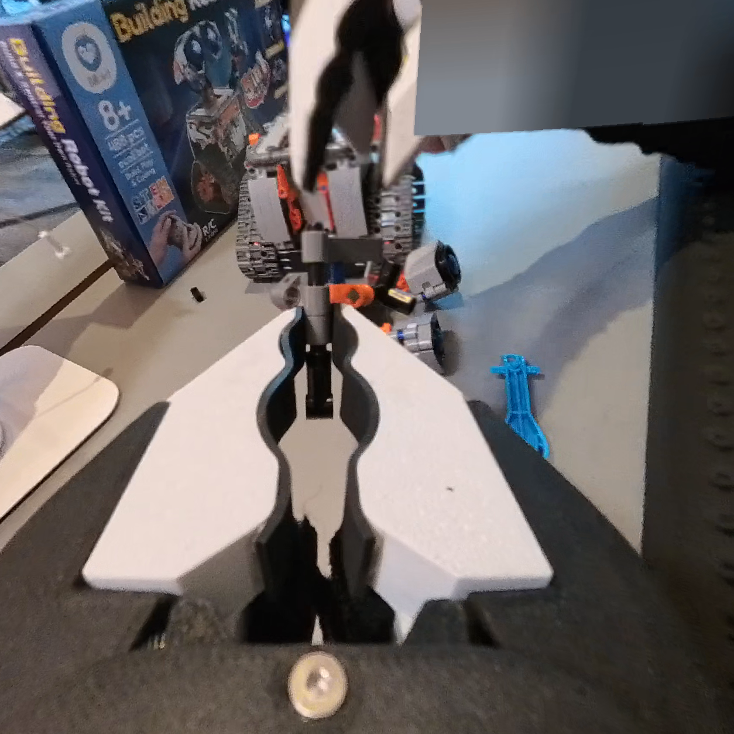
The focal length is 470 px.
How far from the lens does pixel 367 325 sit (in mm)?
120

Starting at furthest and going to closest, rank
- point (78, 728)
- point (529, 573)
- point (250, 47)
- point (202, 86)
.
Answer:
point (250, 47) → point (202, 86) → point (529, 573) → point (78, 728)

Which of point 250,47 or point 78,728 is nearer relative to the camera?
point 78,728

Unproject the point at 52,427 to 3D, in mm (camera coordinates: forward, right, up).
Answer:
(331, -238, -45)

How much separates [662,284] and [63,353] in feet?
1.56

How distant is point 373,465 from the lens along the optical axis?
8.1cm

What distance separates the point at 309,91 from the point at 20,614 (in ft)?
0.56

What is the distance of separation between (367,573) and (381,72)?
0.699ft

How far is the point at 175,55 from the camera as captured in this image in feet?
1.30

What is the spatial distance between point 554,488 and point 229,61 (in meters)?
0.53

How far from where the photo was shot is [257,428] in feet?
0.28

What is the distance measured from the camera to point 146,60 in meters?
0.37

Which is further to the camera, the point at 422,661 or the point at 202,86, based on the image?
the point at 202,86

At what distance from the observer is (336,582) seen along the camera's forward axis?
0.23m

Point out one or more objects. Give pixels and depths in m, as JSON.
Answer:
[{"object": "small grey beam assembly", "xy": [315, 277], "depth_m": 0.140}, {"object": "kit box", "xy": [136, 137], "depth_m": 0.380}]

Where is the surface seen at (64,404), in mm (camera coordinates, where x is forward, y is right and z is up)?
(346, -239, -29)

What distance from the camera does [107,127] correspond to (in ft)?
1.16

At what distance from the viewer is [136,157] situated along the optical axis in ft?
1.26
